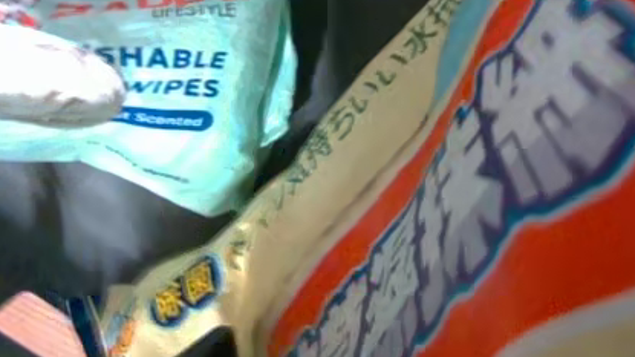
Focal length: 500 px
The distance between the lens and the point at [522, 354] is 5.8 cm.
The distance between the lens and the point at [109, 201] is 15.0 cm.
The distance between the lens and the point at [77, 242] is 15.5 cm.
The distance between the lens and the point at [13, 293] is 14.3 cm.
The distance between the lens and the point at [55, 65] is 8.8 cm.
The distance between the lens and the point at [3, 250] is 14.8 cm.
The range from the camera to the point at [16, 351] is 13.4 cm.
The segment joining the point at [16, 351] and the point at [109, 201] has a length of 4.3 cm.
